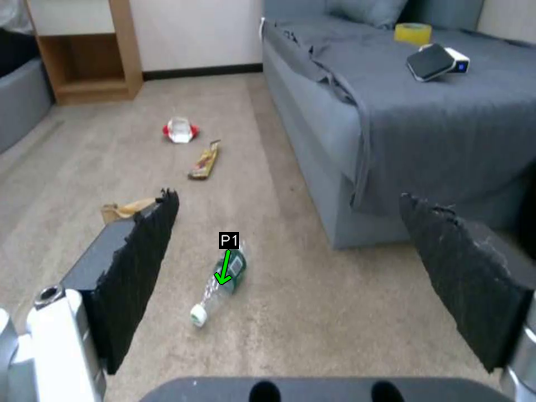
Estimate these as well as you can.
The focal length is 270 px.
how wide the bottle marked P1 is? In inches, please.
Roughly 2.5in

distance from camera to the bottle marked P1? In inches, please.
Roughly 23.8in

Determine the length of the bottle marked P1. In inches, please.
Roughly 8.7in

